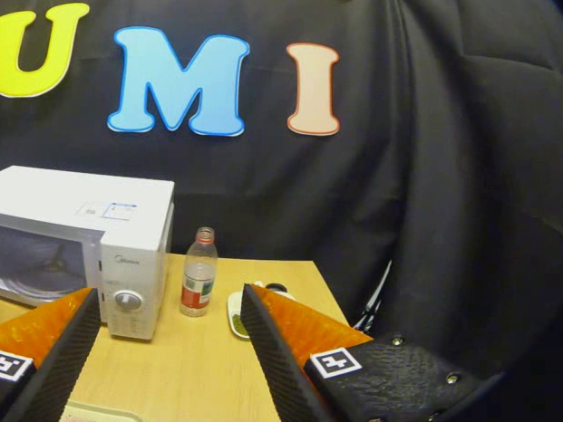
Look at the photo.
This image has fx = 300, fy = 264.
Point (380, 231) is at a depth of 0.857m.
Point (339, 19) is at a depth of 0.710m.
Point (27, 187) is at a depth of 0.378m.
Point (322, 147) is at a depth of 0.800m.
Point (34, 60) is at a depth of 0.456m.
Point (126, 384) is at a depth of 0.329m.
